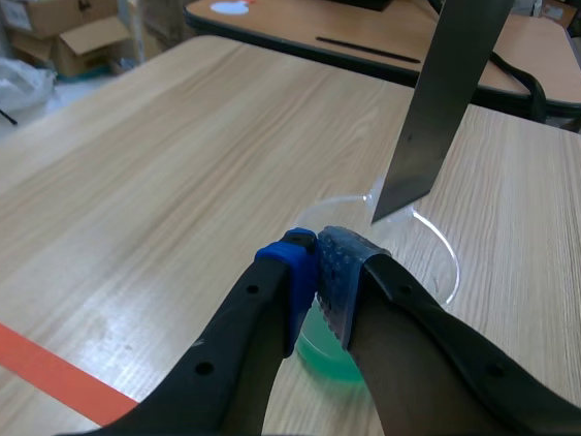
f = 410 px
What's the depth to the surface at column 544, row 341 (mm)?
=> 289 mm
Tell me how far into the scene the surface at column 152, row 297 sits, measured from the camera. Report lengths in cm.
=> 28.7 cm
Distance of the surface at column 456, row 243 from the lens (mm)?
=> 355 mm
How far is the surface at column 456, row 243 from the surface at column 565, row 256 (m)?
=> 0.096 m
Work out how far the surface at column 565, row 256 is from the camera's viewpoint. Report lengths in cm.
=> 35.4 cm
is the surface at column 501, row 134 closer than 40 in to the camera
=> Yes
